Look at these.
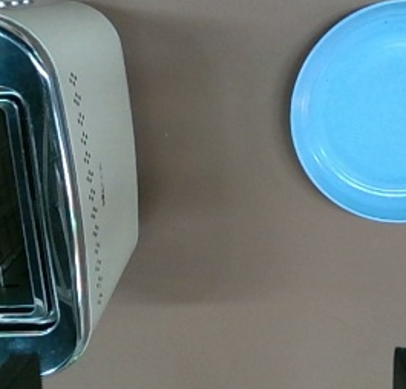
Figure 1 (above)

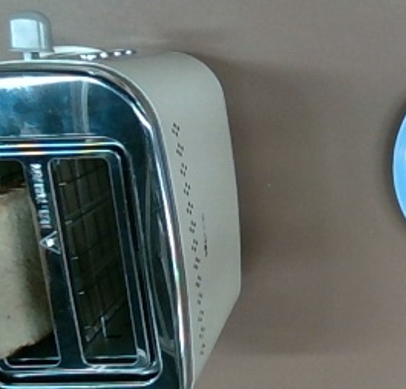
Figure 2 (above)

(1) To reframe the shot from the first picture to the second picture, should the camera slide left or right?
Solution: left
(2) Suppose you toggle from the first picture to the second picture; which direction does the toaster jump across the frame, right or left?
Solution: right
